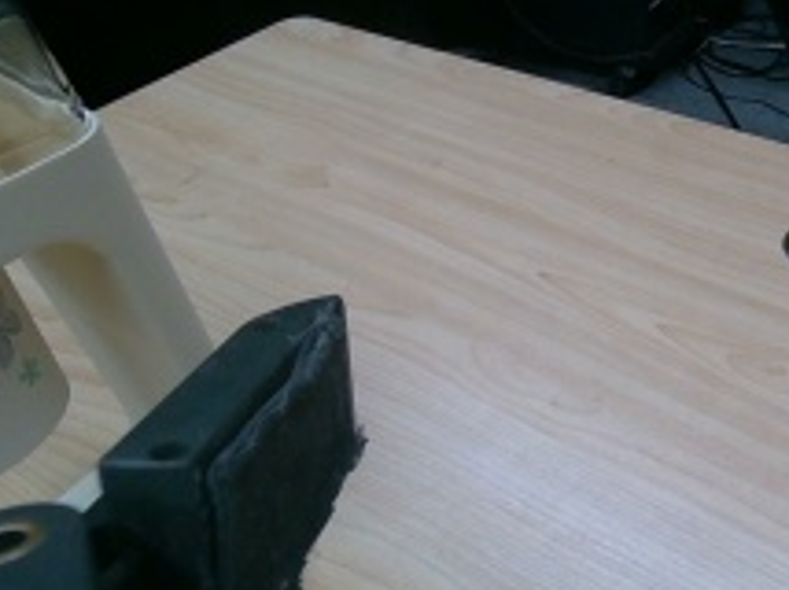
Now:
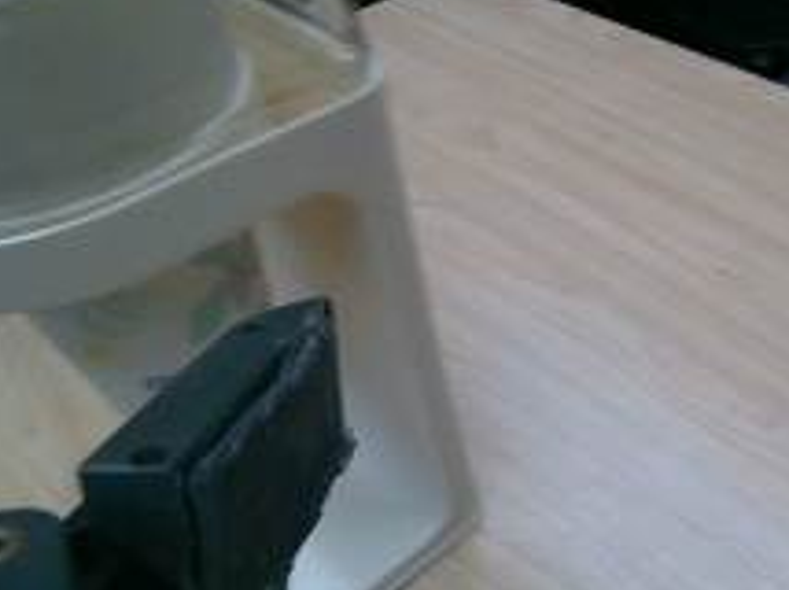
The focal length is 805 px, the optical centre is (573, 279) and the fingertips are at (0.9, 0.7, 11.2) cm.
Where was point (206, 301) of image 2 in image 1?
out of view
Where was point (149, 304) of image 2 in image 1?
out of view
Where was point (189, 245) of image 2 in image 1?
out of view
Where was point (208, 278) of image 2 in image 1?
out of view
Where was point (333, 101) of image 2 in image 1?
[56, 151]
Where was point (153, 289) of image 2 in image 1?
out of view
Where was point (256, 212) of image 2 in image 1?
out of view
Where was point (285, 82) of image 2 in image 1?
[7, 135]
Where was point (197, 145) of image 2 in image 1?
out of view
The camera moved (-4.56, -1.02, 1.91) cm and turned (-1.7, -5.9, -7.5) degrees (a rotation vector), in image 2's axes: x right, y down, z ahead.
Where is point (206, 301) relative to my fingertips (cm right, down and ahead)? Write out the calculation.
Same point in image 1: out of view, so can't triangulate
Estimated depth ≈ 20.4 cm
Right of the camera = (x − centre x) × depth / focal length = (206 − 573) × 20.4 / 805 = -9.3 cm
Down from the camera = (y − centre y) × depth / focal length = (301 − 279) × 20.4 / 805 = 0.6 cm
From the fingertips = (right, down, depth) − fingertips = (-9.3, 0.6, 20.4) − (0.9, 0.7, 11.2) = (-10.2, -0.1, 9.2) cm
Would closing now pinch that exact spot? no
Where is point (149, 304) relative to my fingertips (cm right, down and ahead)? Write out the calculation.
Same point in image 1: out of view, so can't triangulate
Estimated depth ≈ 19.2 cm
Right of the camera = (x − centre x) × depth / focal length = (149 − 573) × 19.2 / 805 = -10.1 cm
Down from the camera = (y − centre y) × depth / focal length = (304 − 279) × 19.2 / 805 = 0.6 cm
From the fingertips = (right, down, depth) − fingertips = (-10.1, 0.6, 19.2) − (0.9, 0.7, 11.2) = (-11.0, -0.1, 8.0) cm
Would closing now pinch that exact spot? no
